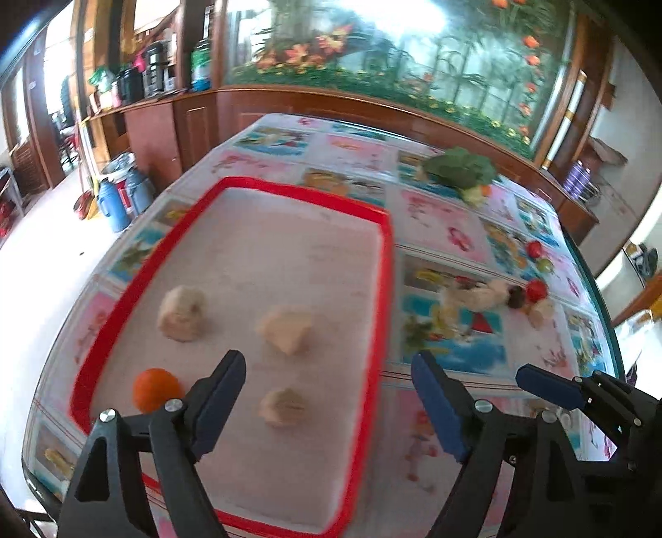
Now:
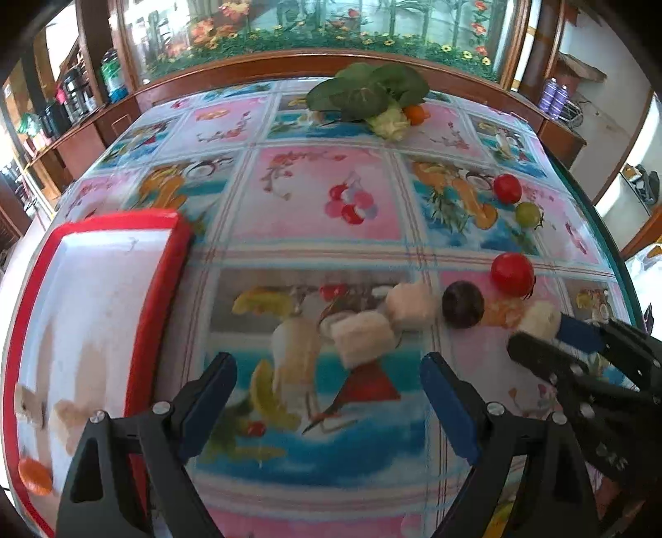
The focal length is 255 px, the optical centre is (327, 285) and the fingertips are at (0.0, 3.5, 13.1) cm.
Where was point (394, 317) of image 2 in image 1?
[495, 291]
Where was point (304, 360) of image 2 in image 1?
[453, 307]
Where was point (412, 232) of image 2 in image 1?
[490, 262]
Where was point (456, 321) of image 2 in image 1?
[512, 304]
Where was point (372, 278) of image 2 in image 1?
[477, 278]
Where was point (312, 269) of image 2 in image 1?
[450, 266]
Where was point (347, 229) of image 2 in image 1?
[461, 252]
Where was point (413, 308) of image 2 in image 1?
[501, 290]
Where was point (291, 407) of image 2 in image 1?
[451, 328]
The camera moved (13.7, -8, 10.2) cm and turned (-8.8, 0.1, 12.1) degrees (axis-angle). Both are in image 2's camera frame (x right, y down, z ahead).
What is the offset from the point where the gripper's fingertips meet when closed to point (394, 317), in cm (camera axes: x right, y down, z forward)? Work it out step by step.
In image 1: (495, 291)
Lens distortion: too large to triangulate
Depth ≈ 12.7 cm
Right of the camera = (x - centre x) * depth / focal length = (394 - 327) * 12.7 / 255 = 3.3 cm
Down from the camera = (y - centre y) * depth / focal length = (317 - 285) * 12.7 / 255 = 1.6 cm
From the fingertips = (right, down, depth) - fingertips = (3.3, 1.6, 12.7) - (0.0, 3.5, 13.1) = (3.3, -1.9, -0.4) cm
Between the fingers? no
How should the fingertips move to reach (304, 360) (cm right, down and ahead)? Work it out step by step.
In image 1: (453, 307)
Lens distortion: too large to triangulate
Depth ≈ 13.0 cm
Right of the camera ≈ -1.2 cm
Down from the camera ≈ 4.0 cm
From the fingertips = (right, down, depth) - fingertips = (-1.2, 4.0, 13.0) - (0.0, 3.5, 13.1) = (-1.2, 0.5, -0.1) cm
Between the fingers? yes
